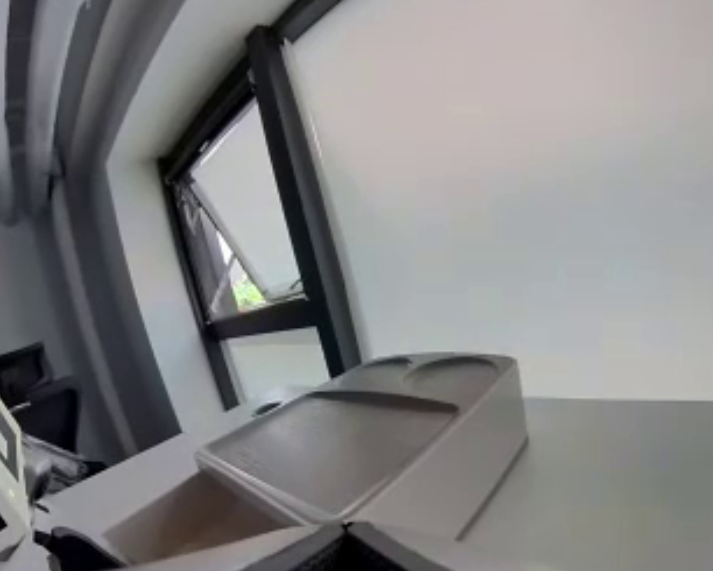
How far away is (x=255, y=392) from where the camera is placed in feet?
5.202

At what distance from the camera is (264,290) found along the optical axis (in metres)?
1.568

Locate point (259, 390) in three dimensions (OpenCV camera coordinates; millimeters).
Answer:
(-450, 477, 1541)

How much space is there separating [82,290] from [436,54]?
207.1cm

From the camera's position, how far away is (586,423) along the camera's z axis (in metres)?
0.298

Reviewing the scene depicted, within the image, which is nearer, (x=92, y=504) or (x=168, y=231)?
(x=92, y=504)

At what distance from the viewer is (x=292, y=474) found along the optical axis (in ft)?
0.676

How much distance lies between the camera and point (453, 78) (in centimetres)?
74.0

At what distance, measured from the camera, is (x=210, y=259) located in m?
1.690

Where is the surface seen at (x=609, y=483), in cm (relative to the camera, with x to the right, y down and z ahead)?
(19.7, 14.3, 20.9)

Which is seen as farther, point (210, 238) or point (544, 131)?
point (210, 238)

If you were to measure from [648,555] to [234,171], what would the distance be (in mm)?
1578

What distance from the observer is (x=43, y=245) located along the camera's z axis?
6.324 feet

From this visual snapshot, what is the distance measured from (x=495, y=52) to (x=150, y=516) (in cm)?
92.5

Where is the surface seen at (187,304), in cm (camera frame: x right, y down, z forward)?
(-81.9, 7.2, 161.4)

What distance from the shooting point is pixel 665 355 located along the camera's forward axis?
54.1cm

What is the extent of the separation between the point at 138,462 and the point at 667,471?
0.700m

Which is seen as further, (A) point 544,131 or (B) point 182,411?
(B) point 182,411

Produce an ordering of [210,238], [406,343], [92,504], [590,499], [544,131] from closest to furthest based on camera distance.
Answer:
[590,499] < [92,504] < [544,131] < [406,343] < [210,238]

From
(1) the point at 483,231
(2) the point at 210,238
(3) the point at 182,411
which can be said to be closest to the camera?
(1) the point at 483,231

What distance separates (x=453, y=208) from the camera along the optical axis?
79.7 centimetres

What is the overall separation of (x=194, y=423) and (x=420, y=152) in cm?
151.2

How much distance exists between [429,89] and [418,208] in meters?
0.277
